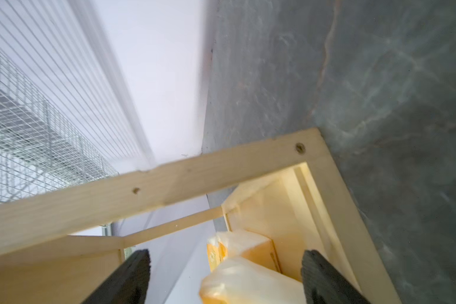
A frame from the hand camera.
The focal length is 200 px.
Prompt: vertical distance from gripper axis to the soft orange-yellow plastic-wrapped tissue pack at (252, 299) (end-effector frame)?
Response: Down 4.9 cm

Prompt: Does the soft orange-yellow plastic-wrapped tissue pack at (252, 299) lie left or right of the jaws?
Response: Right

Prompt: In the direction the fingers point, how far is the soft orange-yellow plastic-wrapped tissue pack at (252, 299) ahead of the jaws?
Response: Approximately 1.2 cm

